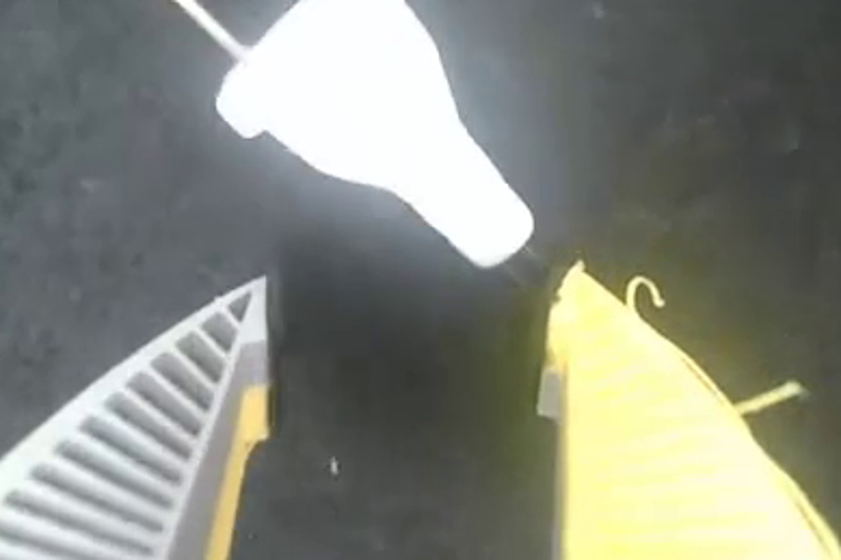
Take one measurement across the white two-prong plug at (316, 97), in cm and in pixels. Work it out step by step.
Real span ≈ 2.6 cm
Opposite edges: (243, 137), (432, 37)
Span in the image = √((432 − 243)² + (137 − 37)²) = 214 px
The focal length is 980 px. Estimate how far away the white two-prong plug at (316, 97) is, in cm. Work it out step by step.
Distance = focal length × real span ÷ span in the image = 980 × 2.6 ÷ 214 = 11.9 cm
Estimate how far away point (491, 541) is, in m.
0.14
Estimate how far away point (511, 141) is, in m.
0.12
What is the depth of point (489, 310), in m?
0.13
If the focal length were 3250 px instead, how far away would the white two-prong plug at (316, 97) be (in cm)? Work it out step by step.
Distance = focal length × real span ÷ span in the image = 3250 × 2.6 ÷ 214 = 39.5 cm
